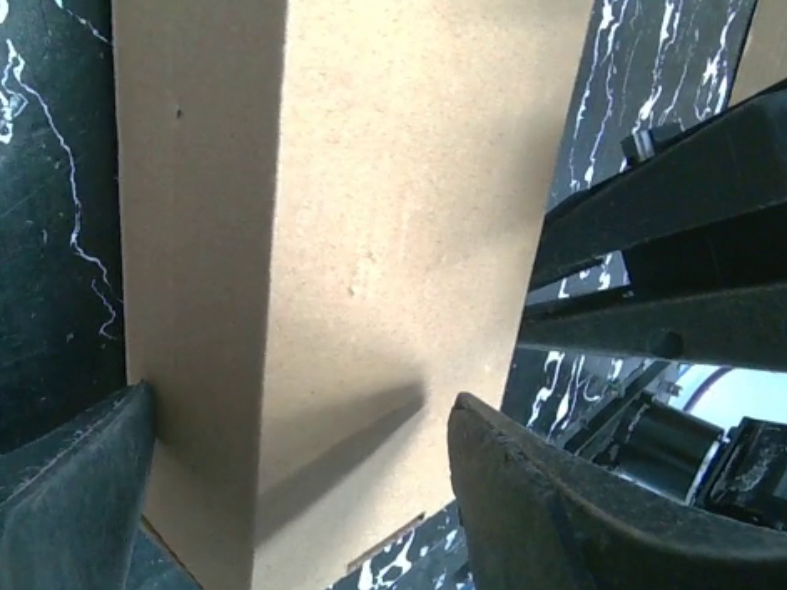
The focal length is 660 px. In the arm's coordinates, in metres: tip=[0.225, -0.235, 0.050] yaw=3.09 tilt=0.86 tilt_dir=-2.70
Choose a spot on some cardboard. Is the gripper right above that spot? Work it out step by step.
Cardboard: pixel (345, 87)
Where the gripper would land: (297, 405)
Gap right in the picture ≈ -0.005 m (measured in the arm's xy plane; from this camera angle, the point appears right of the landing spot)
Gap up in the picture ≈ 0.072 m
Picture right, in the arm's axes = (cos(yaw), sin(yaw)) = (cos(3.09), sin(3.09)) = (-0.999, 0.052)
Picture up, in the arm's axes = (-sin(yaw), cos(yaw)) = (-0.052, -0.999)
Move = gap right × picture right + gap up × picture up = -0.005 × (-0.999, 0.052) + 0.072 × (-0.052, -0.999) = (0.001, -0.072) m
New position = tip + move = (0.225, -0.235) + (0.001, -0.072) = (0.226, -0.307) m
Length of the move = √(0.001² + (-0.072)²) = 0.072 m
Lined up (within 0.02 m)? 0.072 ≥ 0.02, so no
